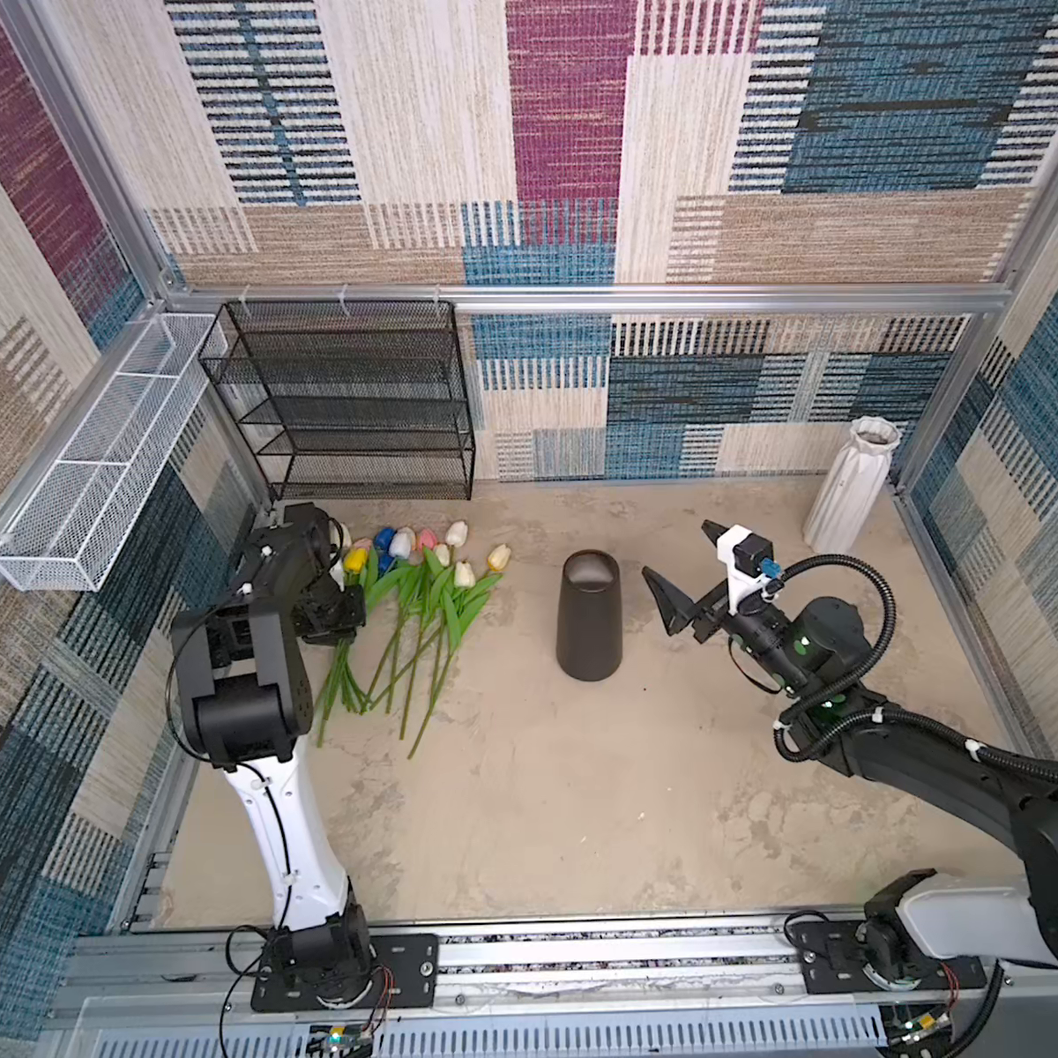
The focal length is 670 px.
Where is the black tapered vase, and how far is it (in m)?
(589, 647), 0.974 m
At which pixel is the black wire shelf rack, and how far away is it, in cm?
(331, 399), 112.6 cm
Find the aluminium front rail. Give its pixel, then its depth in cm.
(502, 968), 75.8 cm
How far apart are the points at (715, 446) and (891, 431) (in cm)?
32.5
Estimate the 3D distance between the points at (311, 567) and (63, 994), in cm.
54.1
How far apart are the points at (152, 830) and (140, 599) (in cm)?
31.0
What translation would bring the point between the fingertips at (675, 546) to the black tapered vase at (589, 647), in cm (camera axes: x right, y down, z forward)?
-9.1, 14.7, 20.1
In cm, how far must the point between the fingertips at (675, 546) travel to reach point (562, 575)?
15.6
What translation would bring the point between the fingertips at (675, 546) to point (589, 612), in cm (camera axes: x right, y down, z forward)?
-9.4, 8.8, 12.8
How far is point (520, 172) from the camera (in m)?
0.854
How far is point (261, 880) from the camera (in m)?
0.617
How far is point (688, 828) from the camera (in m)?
0.849
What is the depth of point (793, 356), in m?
1.098
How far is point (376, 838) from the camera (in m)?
0.845
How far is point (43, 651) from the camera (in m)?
0.733
